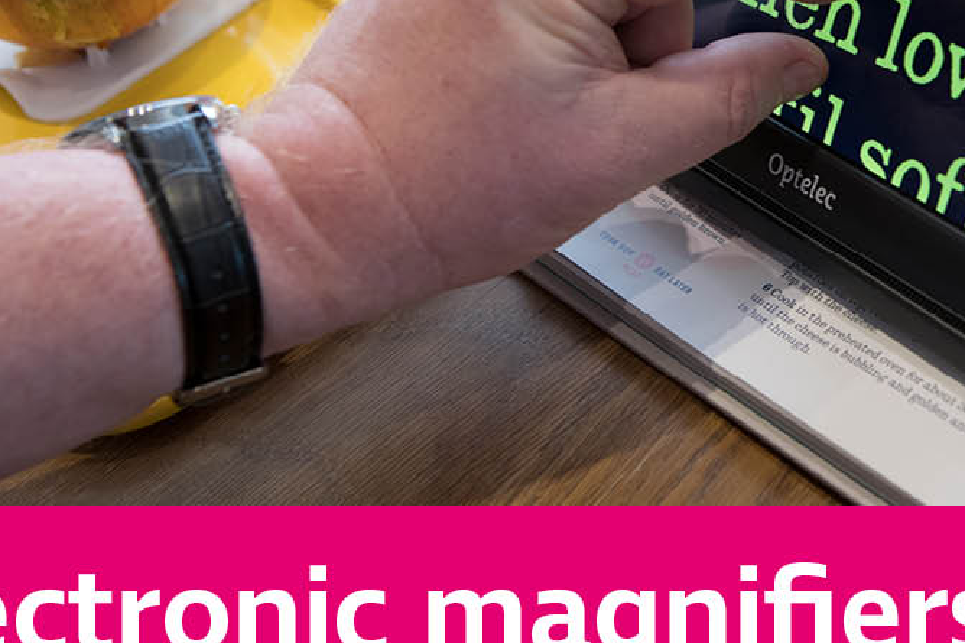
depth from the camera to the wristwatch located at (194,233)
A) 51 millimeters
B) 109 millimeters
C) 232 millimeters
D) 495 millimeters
D

